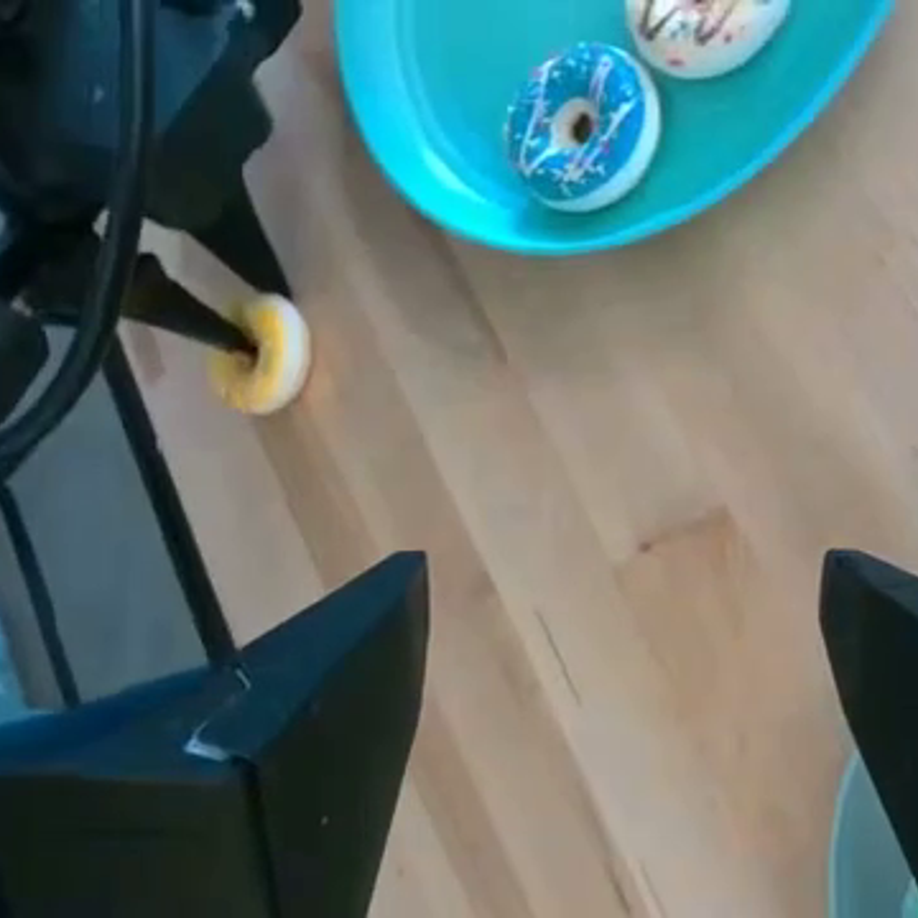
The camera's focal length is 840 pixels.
how wide would u say the donut at x=582, y=116 is
47 mm
